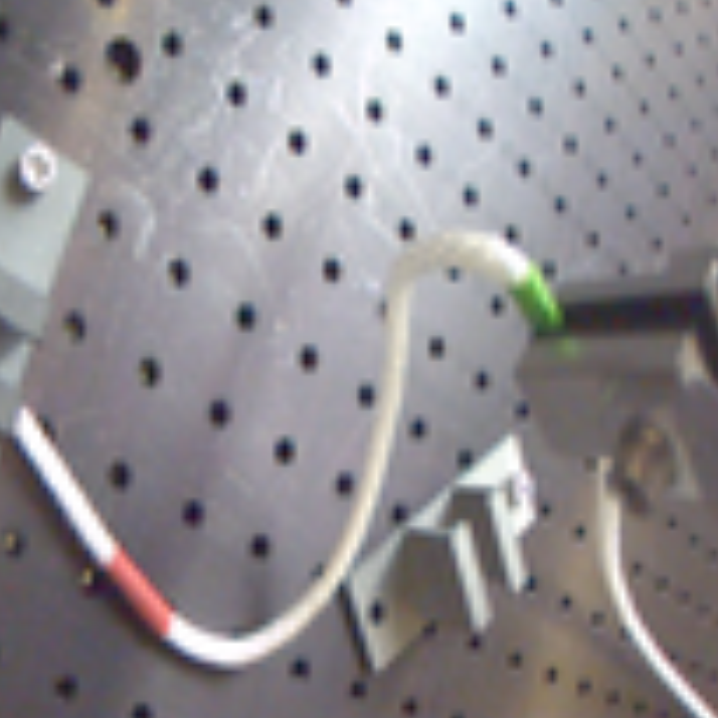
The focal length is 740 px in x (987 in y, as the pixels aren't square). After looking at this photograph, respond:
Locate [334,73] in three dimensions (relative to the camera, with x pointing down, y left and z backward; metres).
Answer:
(-0.076, 0.009, -0.255)

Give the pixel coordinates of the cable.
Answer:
[383,439]

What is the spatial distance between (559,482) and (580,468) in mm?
15

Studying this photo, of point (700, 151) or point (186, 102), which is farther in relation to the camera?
point (700, 151)

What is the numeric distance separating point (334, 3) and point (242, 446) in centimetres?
12.3

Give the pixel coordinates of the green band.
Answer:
(545,292)

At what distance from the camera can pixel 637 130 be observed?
0.358 metres

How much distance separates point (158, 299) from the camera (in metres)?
0.216

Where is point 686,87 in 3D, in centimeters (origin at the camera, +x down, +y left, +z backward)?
(-12.0, -19.0, -39.2)

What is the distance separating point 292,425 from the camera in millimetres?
240

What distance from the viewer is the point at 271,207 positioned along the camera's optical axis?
23.9cm

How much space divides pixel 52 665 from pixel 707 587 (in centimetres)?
34.7

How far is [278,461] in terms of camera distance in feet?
0.778

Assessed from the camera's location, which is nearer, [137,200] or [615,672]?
[137,200]

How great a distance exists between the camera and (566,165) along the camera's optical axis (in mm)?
324

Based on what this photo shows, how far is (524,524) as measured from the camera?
0.965ft

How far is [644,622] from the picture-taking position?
0.346 meters

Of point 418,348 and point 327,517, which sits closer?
point 327,517

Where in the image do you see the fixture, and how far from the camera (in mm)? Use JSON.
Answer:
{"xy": [468, 559], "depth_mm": 243}

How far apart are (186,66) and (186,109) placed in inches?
0.42
